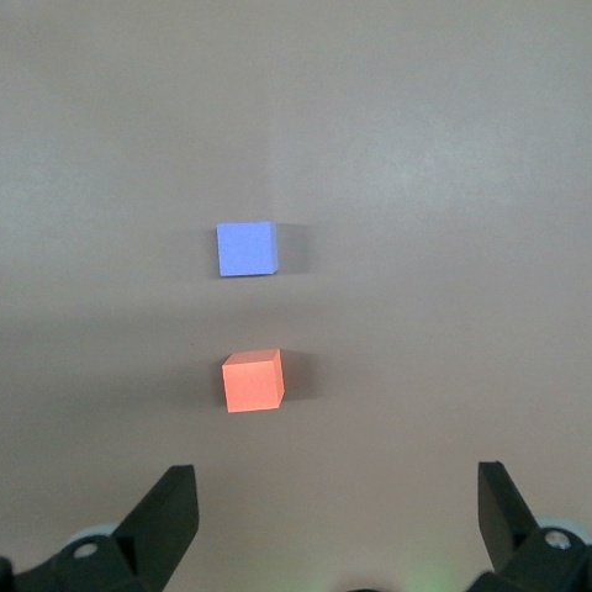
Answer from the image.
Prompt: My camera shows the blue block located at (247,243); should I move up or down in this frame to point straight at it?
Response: The answer is up.

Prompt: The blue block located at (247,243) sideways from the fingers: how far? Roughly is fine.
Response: 5 inches left or so.

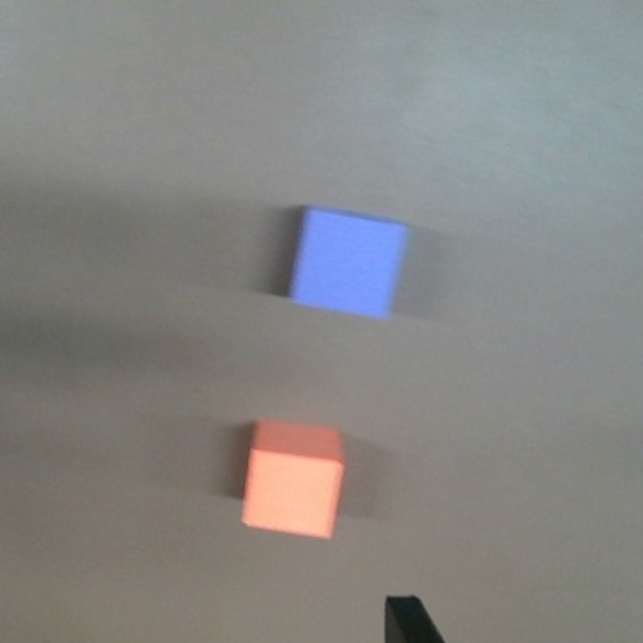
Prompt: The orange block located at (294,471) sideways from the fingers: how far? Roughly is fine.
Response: 2 inches right or so.

